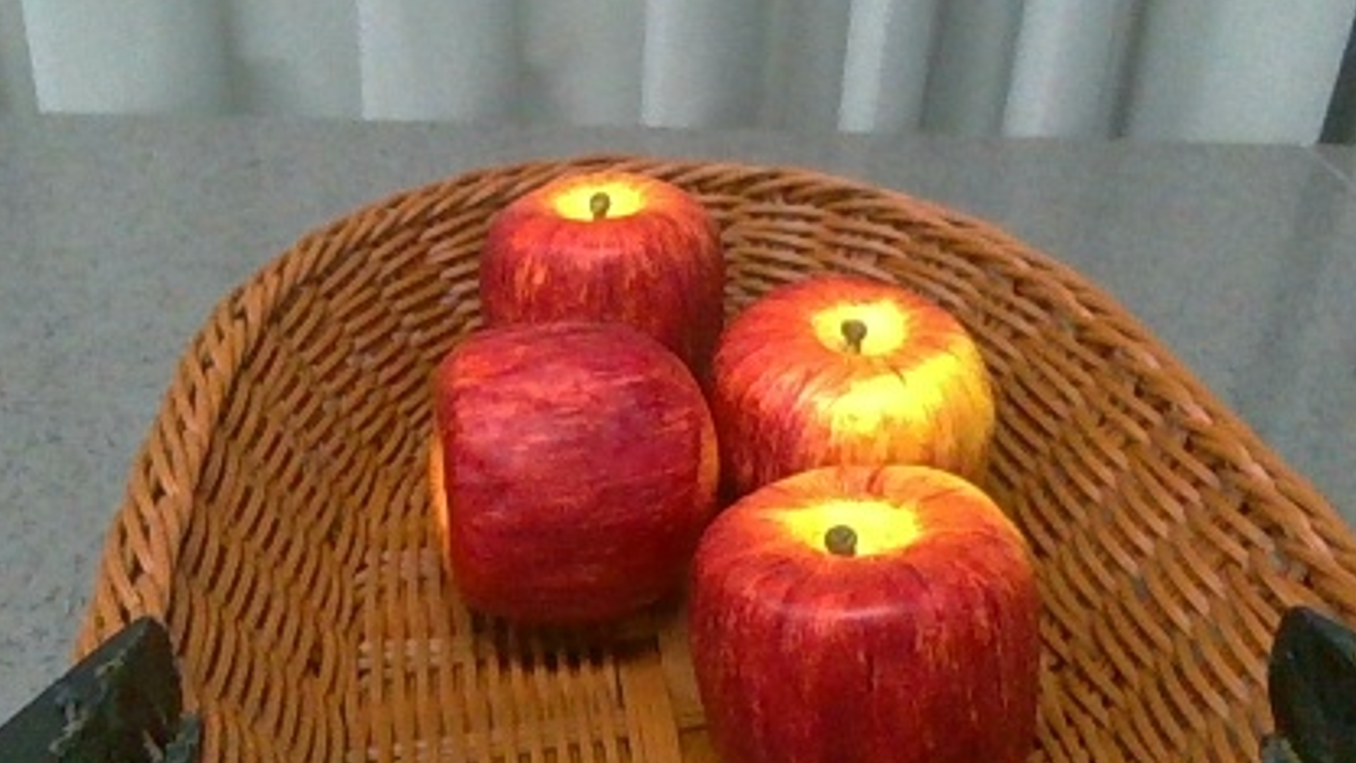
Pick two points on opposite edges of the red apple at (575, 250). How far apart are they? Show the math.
Real span ~ 6.4 cm
Edge pixels: (491, 230), (722, 287)
Apparent span = sqrt((722 - 491)**2 + (287 - 230)**2) = 238 px
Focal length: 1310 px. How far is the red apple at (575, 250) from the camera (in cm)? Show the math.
Distance from the camera = focal length * real span / apparent span = 1310 * 6.4 / 238 = 35.2 cm
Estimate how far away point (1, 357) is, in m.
0.441
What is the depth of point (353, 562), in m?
0.326
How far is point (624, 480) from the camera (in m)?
0.275
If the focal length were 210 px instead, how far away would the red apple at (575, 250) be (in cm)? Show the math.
Distance from the camera = focal length * real span / apparent span = 210 * 6.4 / 238 = 5.6 cm
